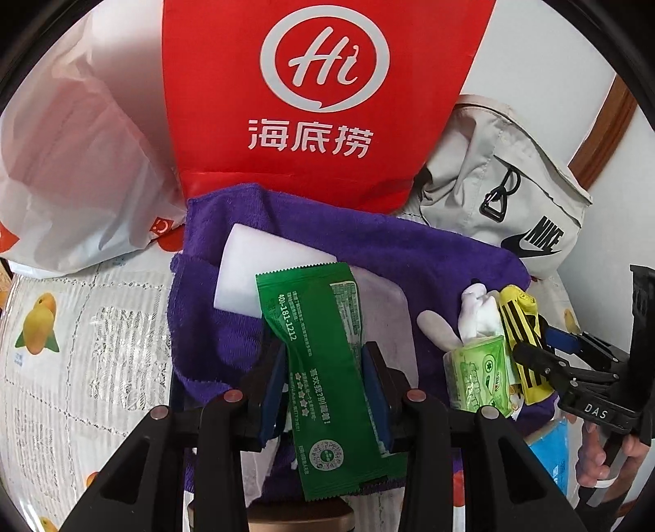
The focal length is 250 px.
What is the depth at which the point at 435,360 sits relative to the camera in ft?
0.613

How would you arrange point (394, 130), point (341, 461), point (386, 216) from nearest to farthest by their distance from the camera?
point (341, 461), point (394, 130), point (386, 216)

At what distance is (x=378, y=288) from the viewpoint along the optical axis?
0.185m

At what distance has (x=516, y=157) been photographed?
17.9cm

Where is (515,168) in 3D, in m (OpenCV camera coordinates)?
(0.203, -0.123, 0.186)

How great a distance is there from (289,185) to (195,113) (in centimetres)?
10.3

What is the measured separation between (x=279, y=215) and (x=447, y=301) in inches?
6.83

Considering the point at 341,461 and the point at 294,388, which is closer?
the point at 341,461

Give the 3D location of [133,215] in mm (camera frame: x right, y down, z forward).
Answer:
(-161, -58, 163)

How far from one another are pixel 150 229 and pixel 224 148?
0.335 feet

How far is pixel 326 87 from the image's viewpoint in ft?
0.436

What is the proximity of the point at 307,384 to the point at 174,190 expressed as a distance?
0.223 meters

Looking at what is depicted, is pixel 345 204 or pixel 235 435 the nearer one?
pixel 235 435

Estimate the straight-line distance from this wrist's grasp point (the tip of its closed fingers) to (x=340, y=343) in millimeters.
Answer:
12

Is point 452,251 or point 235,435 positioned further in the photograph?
point 452,251

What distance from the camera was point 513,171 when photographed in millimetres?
190

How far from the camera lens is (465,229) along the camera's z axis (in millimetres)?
242

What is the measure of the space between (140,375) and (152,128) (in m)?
0.201

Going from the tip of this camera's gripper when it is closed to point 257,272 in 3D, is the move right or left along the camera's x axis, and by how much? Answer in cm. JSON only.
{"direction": "left", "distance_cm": 3.7}

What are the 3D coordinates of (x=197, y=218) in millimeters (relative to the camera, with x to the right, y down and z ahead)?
(-101, -53, 180)

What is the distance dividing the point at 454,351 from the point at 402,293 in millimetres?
68

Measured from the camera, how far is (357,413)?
4.05 inches

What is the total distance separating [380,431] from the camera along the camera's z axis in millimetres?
75

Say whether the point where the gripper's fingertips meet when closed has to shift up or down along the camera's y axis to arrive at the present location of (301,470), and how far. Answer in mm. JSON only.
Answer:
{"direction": "down", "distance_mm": 48}

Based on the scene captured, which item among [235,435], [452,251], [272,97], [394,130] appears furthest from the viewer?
[452,251]

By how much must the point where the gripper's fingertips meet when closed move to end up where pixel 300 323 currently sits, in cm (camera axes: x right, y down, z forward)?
(-1.2, -1.5, -0.1)

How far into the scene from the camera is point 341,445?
94mm
